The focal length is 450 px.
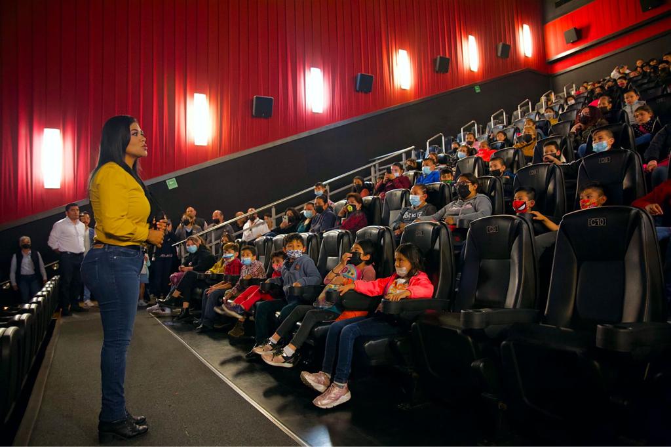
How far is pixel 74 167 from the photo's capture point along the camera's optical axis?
23.5 feet

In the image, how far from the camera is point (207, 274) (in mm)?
4633

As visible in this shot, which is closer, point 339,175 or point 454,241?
point 454,241

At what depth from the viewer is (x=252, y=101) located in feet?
28.2

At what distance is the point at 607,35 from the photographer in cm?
1234

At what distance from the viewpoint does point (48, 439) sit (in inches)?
74.4

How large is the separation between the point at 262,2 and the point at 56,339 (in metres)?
7.23

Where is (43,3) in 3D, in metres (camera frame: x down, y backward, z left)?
(-3.40, -6.95, 4.52)

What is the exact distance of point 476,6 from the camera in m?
12.4

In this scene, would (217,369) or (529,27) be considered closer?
(217,369)

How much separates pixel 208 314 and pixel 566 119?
5.59 metres

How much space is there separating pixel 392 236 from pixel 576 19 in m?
13.7

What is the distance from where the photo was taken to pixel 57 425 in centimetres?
205

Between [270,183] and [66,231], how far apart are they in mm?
3721

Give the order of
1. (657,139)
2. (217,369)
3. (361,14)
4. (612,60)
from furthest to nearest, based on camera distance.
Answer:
(612,60) > (361,14) > (657,139) > (217,369)

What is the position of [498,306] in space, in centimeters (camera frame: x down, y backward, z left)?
(37, -201, -73)

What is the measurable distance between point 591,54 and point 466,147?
972 cm

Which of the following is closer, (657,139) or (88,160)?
(657,139)

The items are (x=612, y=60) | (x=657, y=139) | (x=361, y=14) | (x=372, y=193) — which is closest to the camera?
(x=657, y=139)

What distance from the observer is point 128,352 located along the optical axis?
347 cm

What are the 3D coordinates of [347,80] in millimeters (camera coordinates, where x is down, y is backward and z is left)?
(-3092, -9703, -262)

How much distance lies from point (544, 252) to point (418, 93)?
921 centimetres

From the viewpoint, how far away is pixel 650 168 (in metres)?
3.21
